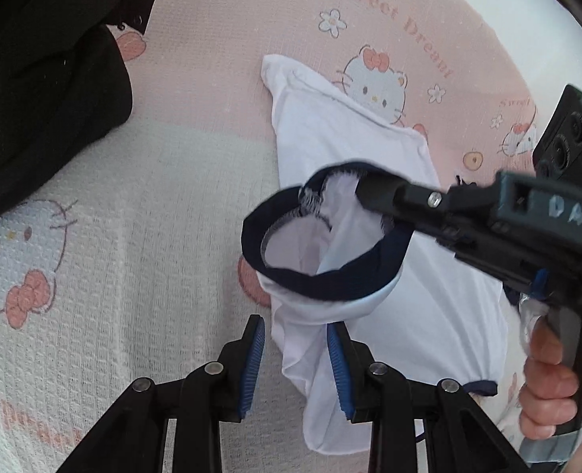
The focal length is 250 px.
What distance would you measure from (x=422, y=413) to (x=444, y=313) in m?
0.218

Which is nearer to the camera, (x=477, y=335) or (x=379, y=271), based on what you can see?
(x=379, y=271)

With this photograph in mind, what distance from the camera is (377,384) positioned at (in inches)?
2.60

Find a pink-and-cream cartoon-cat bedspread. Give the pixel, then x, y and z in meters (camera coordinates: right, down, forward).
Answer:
(147,232), at (-0.107, -0.004, 0.159)

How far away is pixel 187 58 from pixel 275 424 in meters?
0.468

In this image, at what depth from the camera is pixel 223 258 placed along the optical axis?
0.577 ft

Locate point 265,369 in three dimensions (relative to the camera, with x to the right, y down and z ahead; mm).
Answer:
(-18, 89, 146)

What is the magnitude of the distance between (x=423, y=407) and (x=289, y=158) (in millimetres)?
238

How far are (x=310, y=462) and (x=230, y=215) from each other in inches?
8.06

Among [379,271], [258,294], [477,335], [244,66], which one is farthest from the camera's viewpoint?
[244,66]

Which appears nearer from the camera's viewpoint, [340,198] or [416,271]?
[340,198]

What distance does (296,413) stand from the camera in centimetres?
13.7

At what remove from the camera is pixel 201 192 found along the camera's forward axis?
19.6 cm

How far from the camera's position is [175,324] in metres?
0.137

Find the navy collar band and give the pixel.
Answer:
(322, 280)

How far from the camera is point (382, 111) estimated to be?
0.445m

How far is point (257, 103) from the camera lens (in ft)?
0.981

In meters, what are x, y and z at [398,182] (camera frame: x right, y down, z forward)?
(0.053, -0.028, 0.111)

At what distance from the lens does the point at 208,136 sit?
0.235 meters
